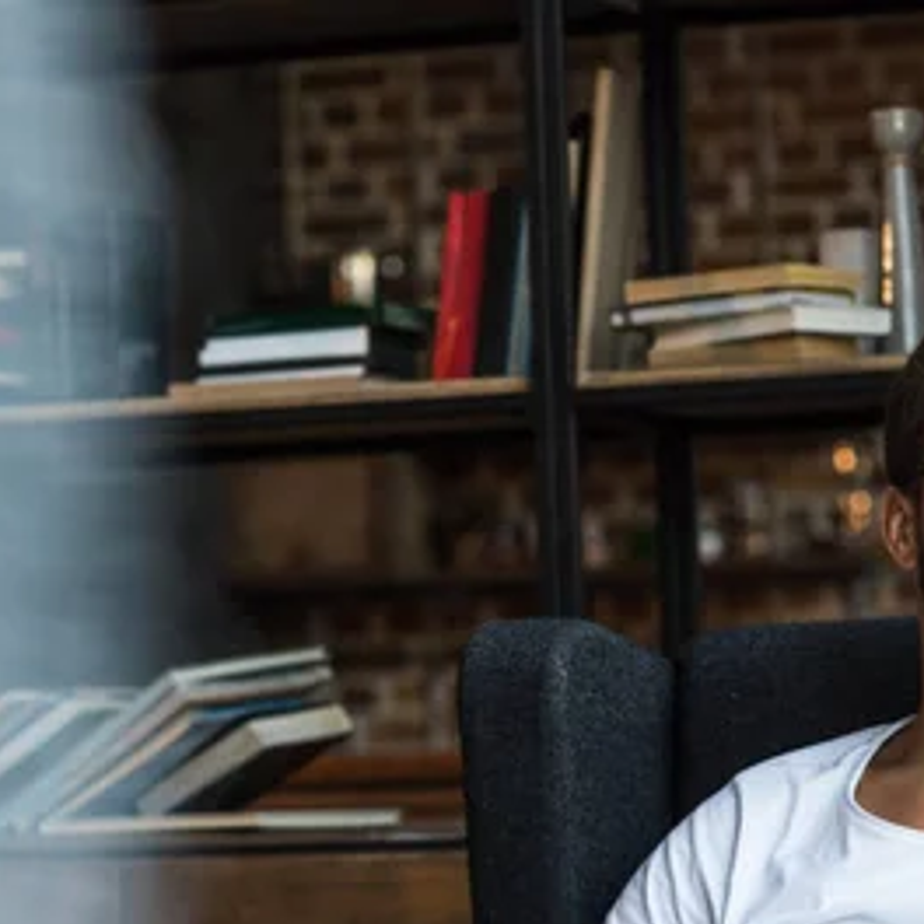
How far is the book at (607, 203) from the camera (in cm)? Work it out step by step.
Edges: (622, 72), (601, 372)
True size ≈ 31.1 cm
Size in pixels = √((622 − 601)² + (372 − 72)²) = 301 px
Focal length ≈ 2870 px
Depth = focal length × true size / size in pixels = 2870 × 31.1 / 301 = 296.5 cm
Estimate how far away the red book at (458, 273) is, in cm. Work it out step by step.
Edges: (470, 188), (450, 380)
True size ≈ 20.2 cm
Size in pixels = √((470 − 450)² + (380 − 188)²) = 193 px
Depth = focal length × true size / size in pixels = 2870 × 20.2 / 193 = 300.4 cm
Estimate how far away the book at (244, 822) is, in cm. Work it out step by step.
Edges: (42, 827), (404, 817)
True size ≈ 38.1 cm
Size in pixels = √((404 − 42)² + (827 − 817)²) = 362 px
Depth = focal length × true size / size in pixels = 2870 × 38.1 / 362 = 302.1 cm
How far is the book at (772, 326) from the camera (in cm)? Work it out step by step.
Edges: (661, 332), (893, 318)
True size ≈ 23.4 cm
Size in pixels = √((893 − 661)² + (332 − 318)²) = 232 px
Depth = focal length × true size / size in pixels = 2870 × 23.4 / 232 = 289.5 cm
